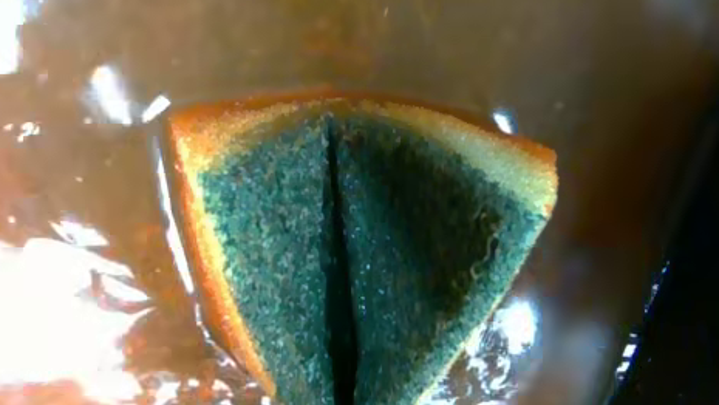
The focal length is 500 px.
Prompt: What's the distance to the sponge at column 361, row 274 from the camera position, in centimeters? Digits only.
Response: 7.2

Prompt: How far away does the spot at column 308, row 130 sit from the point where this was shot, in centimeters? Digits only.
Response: 7.2

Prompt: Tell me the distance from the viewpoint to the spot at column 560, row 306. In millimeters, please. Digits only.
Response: 104

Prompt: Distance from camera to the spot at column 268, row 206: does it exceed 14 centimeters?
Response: no

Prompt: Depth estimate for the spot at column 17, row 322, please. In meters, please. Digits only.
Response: 0.085

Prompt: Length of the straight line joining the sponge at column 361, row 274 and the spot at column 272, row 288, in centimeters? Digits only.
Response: 1.3

